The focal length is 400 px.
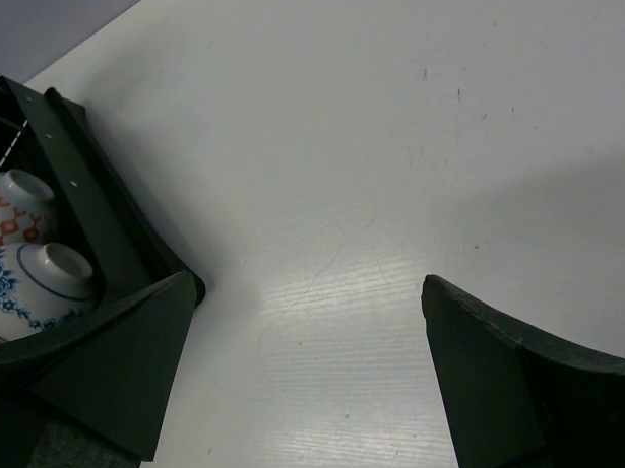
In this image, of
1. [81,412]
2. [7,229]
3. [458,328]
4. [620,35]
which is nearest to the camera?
[81,412]

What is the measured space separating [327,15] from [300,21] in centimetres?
3.3

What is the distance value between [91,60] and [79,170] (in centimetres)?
27.3

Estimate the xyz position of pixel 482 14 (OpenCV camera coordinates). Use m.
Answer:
(0.136, -0.176, 0.314)

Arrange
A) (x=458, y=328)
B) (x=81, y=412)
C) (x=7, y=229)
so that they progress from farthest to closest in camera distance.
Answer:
(x=7, y=229), (x=458, y=328), (x=81, y=412)

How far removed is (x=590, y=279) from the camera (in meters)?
0.246

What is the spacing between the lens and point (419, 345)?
291 mm

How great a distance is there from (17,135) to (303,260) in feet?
1.650

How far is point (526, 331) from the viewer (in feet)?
0.292

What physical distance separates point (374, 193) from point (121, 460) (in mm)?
270

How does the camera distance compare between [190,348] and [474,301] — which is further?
[190,348]

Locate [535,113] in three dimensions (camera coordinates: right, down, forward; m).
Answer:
(0.160, -0.087, 0.281)

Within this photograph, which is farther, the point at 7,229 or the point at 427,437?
the point at 7,229

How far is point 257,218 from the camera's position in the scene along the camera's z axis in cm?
39.0

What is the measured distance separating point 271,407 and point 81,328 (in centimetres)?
28.4

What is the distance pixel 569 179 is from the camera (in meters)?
0.262

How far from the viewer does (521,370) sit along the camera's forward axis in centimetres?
7.4

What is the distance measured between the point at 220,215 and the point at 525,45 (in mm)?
310

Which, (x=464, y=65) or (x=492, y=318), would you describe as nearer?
(x=492, y=318)

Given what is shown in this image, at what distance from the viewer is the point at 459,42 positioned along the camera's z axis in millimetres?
319

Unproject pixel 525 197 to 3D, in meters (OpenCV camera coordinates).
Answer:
(0.149, -0.025, 0.273)

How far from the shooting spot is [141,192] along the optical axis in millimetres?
489

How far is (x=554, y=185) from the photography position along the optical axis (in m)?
0.266
